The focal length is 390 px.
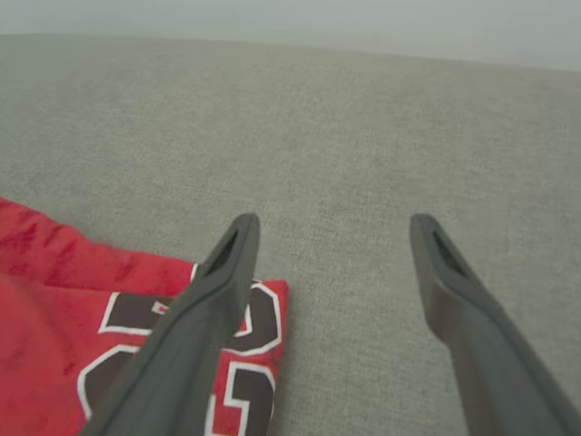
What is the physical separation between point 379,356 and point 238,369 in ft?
0.229

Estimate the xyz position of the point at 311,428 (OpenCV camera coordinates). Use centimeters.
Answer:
(1.0, 9.7, 17.9)

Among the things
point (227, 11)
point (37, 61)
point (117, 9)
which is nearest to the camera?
point (37, 61)

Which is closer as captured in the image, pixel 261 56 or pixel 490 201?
pixel 490 201

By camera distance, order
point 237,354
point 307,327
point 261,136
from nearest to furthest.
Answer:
1. point 237,354
2. point 307,327
3. point 261,136

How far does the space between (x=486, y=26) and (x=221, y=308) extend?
54.9cm

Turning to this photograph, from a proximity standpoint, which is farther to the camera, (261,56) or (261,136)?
(261,56)

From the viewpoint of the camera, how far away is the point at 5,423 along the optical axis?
0.168 m

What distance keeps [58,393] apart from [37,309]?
0.132ft

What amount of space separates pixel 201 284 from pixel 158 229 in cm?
18.8

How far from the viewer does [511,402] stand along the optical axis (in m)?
0.060

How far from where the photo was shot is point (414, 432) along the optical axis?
170 millimetres

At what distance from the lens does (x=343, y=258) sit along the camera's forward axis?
22.7cm

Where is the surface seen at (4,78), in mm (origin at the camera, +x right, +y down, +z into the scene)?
(-311, -152, 437)

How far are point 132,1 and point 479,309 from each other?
0.737 metres

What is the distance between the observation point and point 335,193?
0.260m

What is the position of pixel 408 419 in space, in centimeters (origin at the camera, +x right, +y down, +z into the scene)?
(5.4, 9.2, 17.4)

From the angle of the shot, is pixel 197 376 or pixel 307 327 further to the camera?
pixel 307 327

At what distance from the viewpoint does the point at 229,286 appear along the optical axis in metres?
0.085

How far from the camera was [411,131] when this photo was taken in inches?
11.50

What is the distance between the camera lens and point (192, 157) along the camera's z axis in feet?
0.990

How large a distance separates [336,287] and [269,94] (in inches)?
8.16

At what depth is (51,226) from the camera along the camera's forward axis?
0.792 feet
